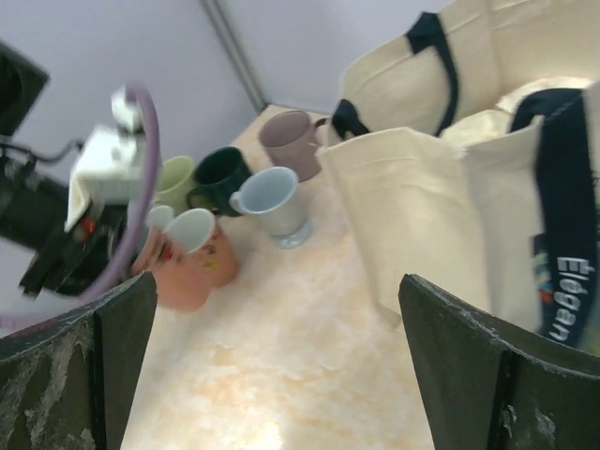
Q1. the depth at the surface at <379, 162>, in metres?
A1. 0.336 metres.

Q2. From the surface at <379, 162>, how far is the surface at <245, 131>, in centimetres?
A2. 55.8 centimetres.

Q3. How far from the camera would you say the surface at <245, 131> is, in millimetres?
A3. 844 millimetres.

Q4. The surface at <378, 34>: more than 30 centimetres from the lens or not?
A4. Yes.

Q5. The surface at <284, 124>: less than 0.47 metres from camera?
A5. No.

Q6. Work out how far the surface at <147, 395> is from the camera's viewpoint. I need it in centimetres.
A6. 52.5 centimetres.

